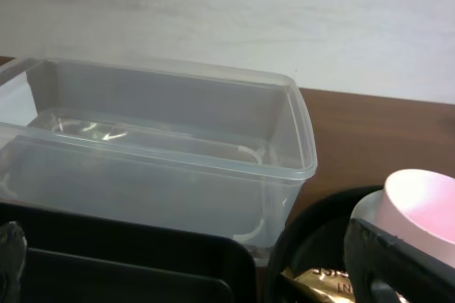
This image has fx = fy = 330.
- forward fingertip travel left to the pink cup at 436,212: 137 mm
- lateral correction for the pink cup at 436,212: right by 206 mm
